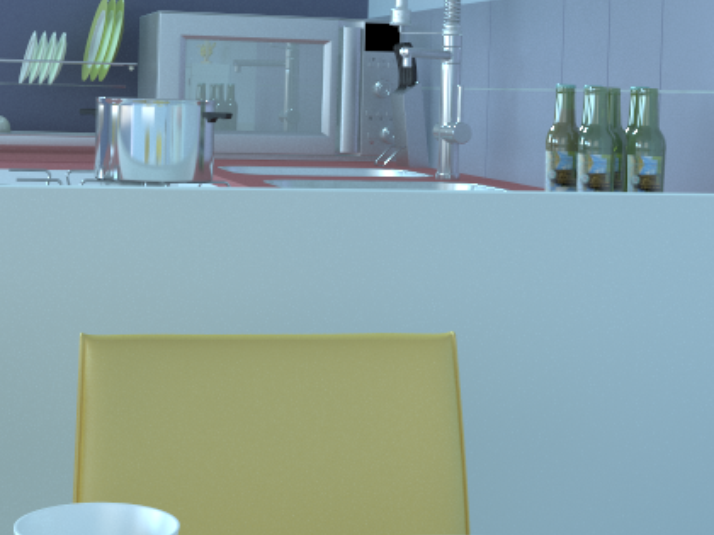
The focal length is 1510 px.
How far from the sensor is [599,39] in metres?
2.60

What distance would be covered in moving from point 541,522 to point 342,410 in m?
0.64

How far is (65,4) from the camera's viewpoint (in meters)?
3.83

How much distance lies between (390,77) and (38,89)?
91cm

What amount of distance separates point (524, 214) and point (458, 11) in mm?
1188

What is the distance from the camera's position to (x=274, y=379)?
136 centimetres

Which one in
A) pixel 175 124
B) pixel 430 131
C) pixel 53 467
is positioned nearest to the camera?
pixel 53 467

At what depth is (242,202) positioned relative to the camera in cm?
178

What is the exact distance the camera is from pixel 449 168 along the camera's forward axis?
301cm

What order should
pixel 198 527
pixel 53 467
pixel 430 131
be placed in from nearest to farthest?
pixel 198 527
pixel 53 467
pixel 430 131

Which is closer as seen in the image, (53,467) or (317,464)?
(317,464)

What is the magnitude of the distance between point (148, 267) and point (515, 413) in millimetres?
497

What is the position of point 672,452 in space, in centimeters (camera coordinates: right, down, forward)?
(40, 23, 197)

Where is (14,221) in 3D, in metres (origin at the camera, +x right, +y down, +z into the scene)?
(-0.39, -0.05, 1.71)

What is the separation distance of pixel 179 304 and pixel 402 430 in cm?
48

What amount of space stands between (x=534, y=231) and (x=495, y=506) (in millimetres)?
345

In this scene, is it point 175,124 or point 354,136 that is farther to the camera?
point 354,136

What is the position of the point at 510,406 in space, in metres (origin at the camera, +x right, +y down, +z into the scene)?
(0.19, 0.17, 1.90)

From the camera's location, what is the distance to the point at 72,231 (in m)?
1.73

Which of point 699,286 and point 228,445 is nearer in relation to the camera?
point 228,445

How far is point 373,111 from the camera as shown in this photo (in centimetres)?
369

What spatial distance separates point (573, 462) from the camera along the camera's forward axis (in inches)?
76.1

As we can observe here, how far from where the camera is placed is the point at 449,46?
9.78 feet
